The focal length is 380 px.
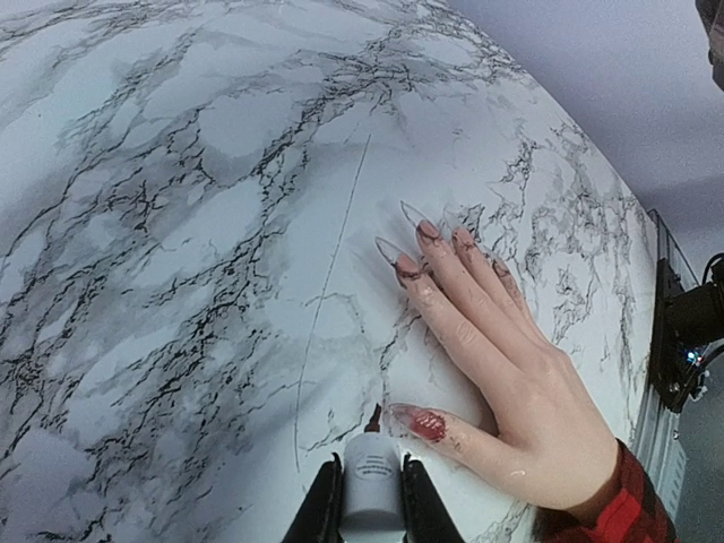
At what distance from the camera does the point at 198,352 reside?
13.4 centimetres

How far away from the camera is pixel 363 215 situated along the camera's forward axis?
19.5 cm

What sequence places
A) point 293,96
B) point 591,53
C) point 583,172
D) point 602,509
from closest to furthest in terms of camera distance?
point 602,509, point 293,96, point 583,172, point 591,53

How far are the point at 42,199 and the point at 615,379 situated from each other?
1.214 ft

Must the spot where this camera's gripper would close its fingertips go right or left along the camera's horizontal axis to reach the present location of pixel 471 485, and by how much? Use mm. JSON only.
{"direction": "right", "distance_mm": 48}

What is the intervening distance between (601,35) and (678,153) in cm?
19.3

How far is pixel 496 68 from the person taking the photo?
0.364 metres

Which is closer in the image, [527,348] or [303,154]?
[527,348]

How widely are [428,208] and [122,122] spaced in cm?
17.5

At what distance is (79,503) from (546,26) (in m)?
0.621

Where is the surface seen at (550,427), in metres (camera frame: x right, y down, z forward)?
(0.084, 0.069, 0.155)

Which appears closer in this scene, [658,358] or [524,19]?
[658,358]

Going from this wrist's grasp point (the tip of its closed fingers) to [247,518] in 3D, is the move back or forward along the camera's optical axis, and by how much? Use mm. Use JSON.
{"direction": "forward", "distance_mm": 24}

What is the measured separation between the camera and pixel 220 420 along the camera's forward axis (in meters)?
0.128

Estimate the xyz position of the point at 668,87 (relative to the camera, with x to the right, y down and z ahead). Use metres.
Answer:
(0.390, -0.250, 0.350)

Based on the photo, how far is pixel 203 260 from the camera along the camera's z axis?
0.149m

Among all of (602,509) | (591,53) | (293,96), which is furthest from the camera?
(591,53)

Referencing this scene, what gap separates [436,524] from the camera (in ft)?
0.199

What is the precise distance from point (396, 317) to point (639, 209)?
42.5cm

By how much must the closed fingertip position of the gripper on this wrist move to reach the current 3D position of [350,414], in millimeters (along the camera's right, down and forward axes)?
(-9, 3, 58)

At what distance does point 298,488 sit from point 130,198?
13.9 cm

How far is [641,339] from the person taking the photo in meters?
0.285

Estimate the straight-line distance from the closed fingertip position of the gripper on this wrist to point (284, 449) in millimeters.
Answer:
54

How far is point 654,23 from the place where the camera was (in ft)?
1.018

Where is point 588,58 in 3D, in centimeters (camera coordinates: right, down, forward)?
(29.3, -29.4, 39.3)

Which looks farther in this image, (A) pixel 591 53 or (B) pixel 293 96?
(A) pixel 591 53

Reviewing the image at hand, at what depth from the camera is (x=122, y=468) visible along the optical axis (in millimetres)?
104
